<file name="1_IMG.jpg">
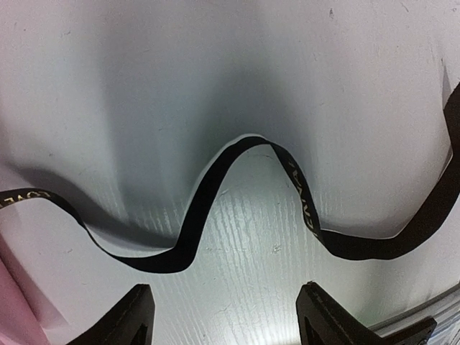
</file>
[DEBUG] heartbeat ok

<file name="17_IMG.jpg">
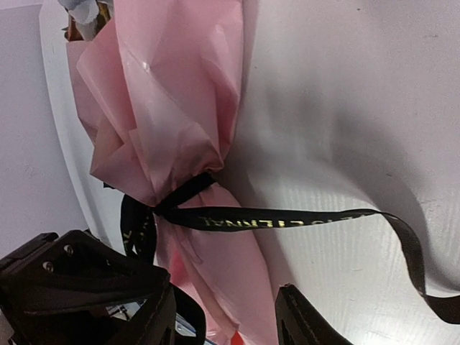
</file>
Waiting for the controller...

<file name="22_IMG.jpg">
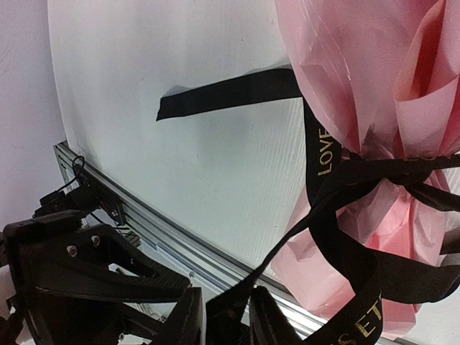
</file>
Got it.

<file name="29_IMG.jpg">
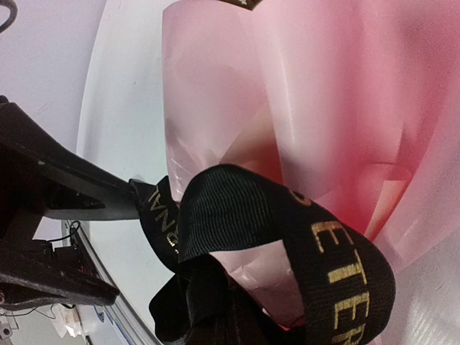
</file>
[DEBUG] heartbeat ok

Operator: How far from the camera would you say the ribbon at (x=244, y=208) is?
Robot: 69 millimeters
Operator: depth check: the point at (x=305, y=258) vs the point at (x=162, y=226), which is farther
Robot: the point at (x=162, y=226)
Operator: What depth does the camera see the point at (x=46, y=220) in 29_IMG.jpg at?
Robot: 572 millimeters
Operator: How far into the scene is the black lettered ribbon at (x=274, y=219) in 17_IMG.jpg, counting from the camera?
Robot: 129 millimeters
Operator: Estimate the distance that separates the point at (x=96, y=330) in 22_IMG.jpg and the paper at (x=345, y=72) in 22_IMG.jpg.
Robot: 200 millimeters
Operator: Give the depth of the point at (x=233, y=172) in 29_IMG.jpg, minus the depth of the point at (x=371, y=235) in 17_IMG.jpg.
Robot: -62 millimeters
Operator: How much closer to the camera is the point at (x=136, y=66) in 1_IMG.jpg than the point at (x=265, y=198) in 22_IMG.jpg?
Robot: 122 millimeters
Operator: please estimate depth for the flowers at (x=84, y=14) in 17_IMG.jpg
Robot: 117 millimeters
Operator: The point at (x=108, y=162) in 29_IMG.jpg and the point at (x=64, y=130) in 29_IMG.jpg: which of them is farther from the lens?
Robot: the point at (x=64, y=130) in 29_IMG.jpg
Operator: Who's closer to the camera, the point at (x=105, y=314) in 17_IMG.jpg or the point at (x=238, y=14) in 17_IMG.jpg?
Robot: the point at (x=238, y=14) in 17_IMG.jpg
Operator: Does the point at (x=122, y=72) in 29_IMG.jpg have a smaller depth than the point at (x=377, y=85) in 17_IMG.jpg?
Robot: no
